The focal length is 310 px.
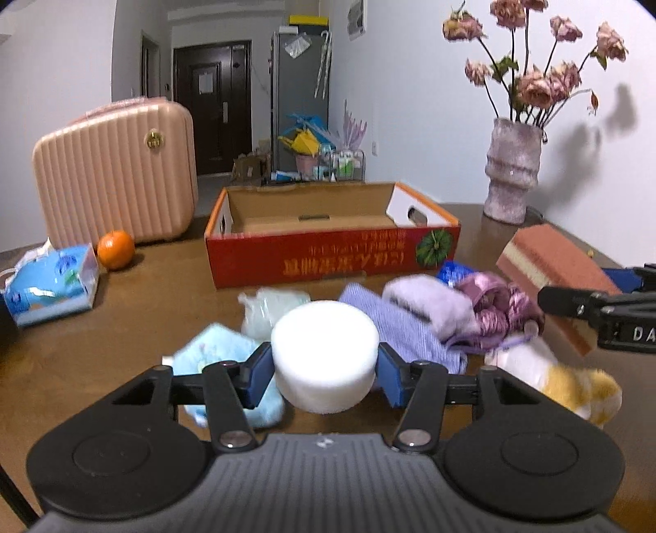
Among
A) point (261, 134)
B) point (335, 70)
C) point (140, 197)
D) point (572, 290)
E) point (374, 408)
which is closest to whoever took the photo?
point (572, 290)

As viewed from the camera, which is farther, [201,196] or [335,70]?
[201,196]

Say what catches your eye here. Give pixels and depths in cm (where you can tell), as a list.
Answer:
- tissue pack (48, 283)
- pink suitcase (115, 181): 38.7 cm
- white foam cylinder (324, 352): 13.7 cm
- white-yellow plush (566, 377): 16.4 cm
- open red cardboard box (328, 254): 36.0 cm
- pink satin scrunchie (496, 304): 27.3 cm

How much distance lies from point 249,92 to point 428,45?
143.43 inches

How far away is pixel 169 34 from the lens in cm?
294.9

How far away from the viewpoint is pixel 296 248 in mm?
347

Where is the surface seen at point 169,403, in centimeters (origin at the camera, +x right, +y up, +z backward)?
(-4.5, -3.7, -7.4)

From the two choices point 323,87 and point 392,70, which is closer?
point 392,70

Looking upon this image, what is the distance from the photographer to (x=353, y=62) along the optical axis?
1.94m

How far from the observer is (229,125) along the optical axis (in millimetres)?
4055

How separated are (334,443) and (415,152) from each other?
153.4 centimetres

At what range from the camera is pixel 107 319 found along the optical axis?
293 mm

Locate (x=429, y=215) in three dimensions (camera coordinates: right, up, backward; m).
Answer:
(0.161, 0.093, -0.457)

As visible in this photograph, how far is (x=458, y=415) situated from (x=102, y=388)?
30.8 cm

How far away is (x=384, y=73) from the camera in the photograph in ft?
5.02

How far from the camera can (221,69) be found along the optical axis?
356.9 centimetres

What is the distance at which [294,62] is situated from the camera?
2.40 meters

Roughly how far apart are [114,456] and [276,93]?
306.5cm
